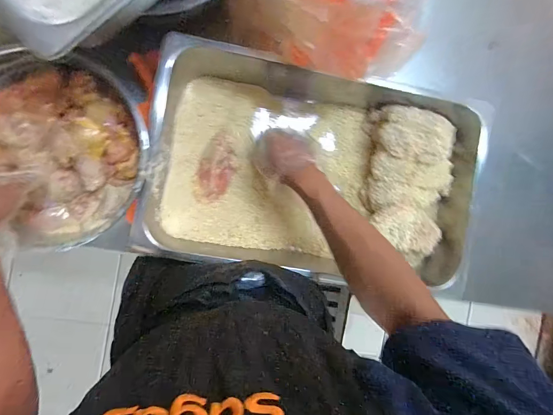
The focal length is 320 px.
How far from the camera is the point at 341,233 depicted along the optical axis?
1.427 feet

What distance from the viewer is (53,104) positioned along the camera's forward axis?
0.441 metres

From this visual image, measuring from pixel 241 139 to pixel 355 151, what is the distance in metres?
0.208

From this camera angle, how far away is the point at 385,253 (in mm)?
404

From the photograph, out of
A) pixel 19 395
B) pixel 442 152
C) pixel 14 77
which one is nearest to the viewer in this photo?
pixel 19 395

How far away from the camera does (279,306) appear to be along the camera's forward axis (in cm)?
38.1

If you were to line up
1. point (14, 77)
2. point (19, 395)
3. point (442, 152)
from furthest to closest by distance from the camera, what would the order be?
point (442, 152)
point (14, 77)
point (19, 395)

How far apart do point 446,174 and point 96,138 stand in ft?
1.800

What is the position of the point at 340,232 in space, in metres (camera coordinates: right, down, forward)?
(0.085, 0.033, 0.435)

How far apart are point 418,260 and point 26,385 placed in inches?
23.65

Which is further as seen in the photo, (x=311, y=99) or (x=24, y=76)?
(x=311, y=99)

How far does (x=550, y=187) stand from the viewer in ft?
2.224

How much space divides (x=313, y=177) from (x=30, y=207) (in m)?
0.436

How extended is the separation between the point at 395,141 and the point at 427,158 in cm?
5.8

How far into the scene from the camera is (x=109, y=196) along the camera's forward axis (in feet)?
1.620

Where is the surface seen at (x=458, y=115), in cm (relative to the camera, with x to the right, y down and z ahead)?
(32.0, -16.2, 58.4)

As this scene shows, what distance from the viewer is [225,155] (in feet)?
1.793

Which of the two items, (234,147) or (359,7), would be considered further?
(234,147)

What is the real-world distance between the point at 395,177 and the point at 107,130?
17.74 inches

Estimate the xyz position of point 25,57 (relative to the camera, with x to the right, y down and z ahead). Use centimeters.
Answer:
(-34.4, -20.5, 43.0)

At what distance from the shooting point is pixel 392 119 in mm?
536

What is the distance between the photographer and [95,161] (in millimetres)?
452

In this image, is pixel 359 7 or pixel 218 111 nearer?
pixel 359 7
